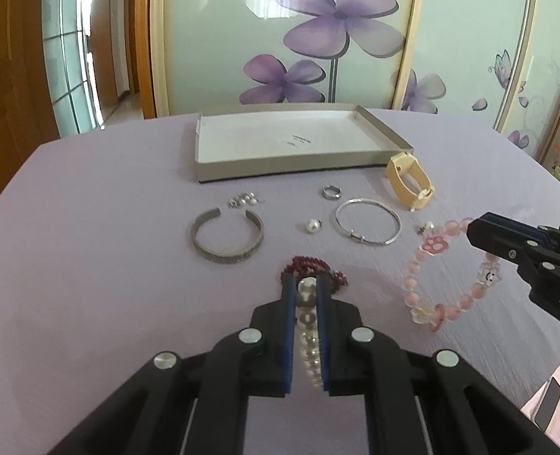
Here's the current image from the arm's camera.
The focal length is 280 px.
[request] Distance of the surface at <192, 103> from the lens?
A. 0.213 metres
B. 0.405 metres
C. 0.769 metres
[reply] C
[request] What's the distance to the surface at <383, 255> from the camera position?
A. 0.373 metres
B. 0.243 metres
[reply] B
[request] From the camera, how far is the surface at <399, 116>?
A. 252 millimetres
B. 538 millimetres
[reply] B
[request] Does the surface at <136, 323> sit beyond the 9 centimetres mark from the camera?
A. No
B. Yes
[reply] B
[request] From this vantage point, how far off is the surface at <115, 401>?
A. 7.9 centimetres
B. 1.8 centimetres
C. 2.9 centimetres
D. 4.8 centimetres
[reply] D
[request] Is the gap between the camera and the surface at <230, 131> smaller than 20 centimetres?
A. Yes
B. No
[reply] B
